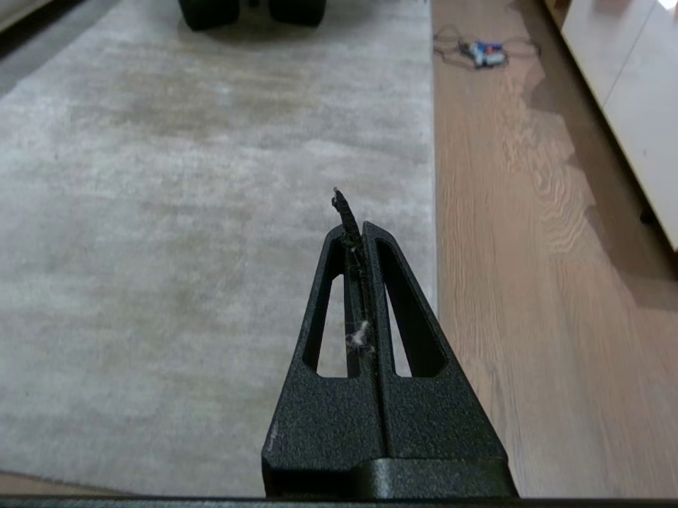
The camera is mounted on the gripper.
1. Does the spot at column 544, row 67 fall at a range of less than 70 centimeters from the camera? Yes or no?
No
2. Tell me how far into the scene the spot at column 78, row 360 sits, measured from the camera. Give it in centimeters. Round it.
86 centimeters.
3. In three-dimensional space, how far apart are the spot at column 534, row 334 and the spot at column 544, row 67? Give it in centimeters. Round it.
Around 127 centimeters, point to point.
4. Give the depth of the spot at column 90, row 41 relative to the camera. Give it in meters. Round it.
Roughly 1.80 meters from the viewpoint.
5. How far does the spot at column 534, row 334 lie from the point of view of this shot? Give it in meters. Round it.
About 0.94 meters.
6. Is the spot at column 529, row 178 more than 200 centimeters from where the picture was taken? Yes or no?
No
